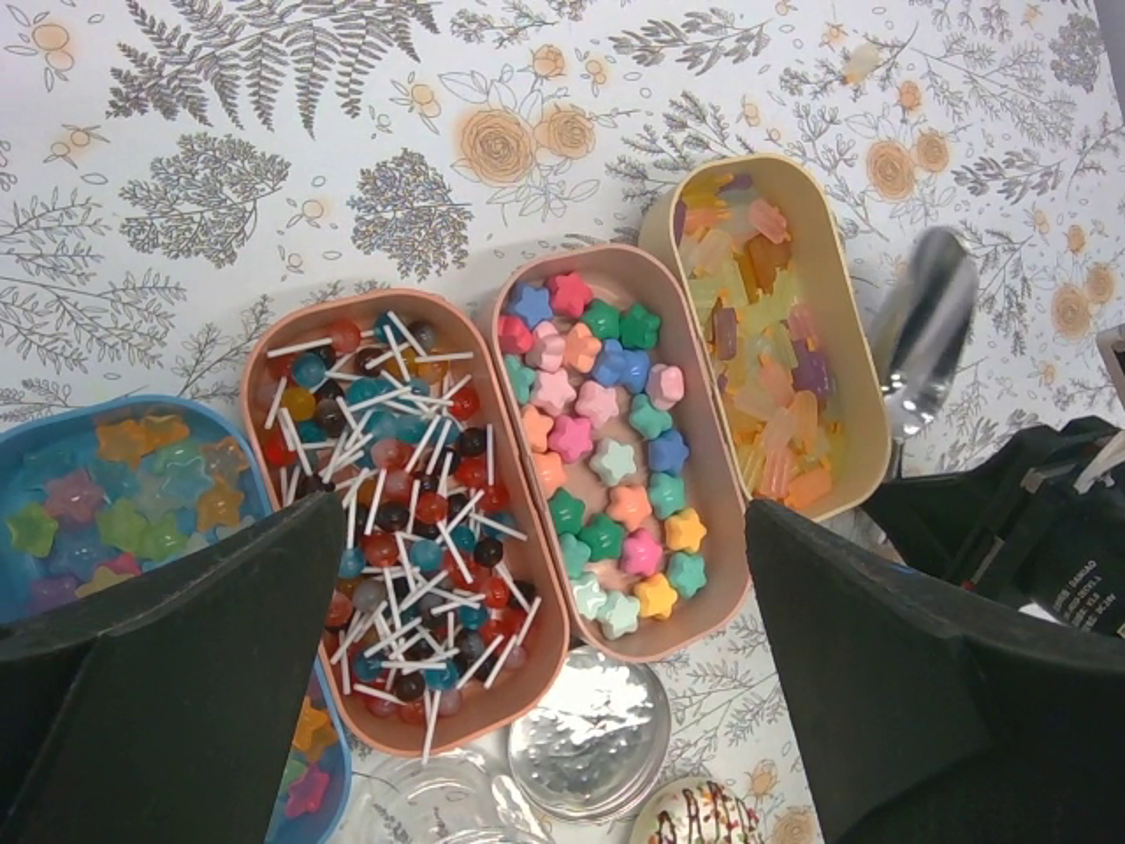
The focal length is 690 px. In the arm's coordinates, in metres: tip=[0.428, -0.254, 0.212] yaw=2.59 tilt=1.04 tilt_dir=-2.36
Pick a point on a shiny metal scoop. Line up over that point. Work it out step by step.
Shiny metal scoop: at (920, 329)
Where the gripper would land: (411, 508)
Gap right in the image ~ 0.267 m
Gap up in the image ~ 0.096 m
Image right, in the arm's axes = (cos(yaw), sin(yaw)) = (cos(2.59), sin(2.59)) = (-0.852, 0.524)
Image up, in the arm's axes = (-sin(yaw), cos(yaw)) = (-0.524, -0.852)
Move = gap right * image right + gap up * image up = 0.267 * (-0.852, 0.524) + 0.096 * (-0.524, -0.852) = (-0.278, 0.058) m
New position = tip + move = (0.428, -0.254) + (-0.278, 0.058) = (0.150, -0.196) m
Length of the move = sqrt((-0.278)**2 + 0.058**2) = 0.284 m
Already lined up (within 0.02 m)? 0.284 >= 0.02, so no
